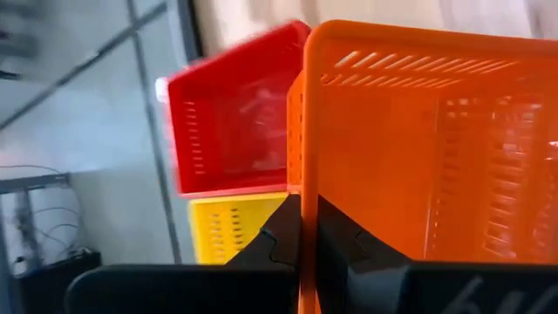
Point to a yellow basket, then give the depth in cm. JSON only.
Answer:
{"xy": [236, 228], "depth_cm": 27.2}

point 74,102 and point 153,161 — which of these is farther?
point 74,102

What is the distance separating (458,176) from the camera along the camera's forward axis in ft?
0.526

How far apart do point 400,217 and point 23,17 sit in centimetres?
391.4

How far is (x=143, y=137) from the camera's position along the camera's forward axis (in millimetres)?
1927

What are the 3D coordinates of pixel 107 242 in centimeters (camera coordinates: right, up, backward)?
(-142.3, -67.9, -230.0)

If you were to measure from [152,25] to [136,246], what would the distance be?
5.062ft

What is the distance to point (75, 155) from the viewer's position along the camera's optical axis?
8.125 ft

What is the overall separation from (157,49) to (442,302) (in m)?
2.030

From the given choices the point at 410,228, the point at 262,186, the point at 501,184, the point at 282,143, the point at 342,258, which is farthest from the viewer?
the point at 282,143

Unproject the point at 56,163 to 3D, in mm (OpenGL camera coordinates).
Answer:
(-2169, -40, -2697)

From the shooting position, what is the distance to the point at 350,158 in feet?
0.520

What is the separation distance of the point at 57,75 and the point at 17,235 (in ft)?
4.728

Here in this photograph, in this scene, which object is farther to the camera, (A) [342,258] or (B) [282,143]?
(B) [282,143]

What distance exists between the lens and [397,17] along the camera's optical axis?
0.220 metres

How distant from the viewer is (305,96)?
0.078 meters

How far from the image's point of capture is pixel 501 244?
0.146 metres

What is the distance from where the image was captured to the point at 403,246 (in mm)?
171
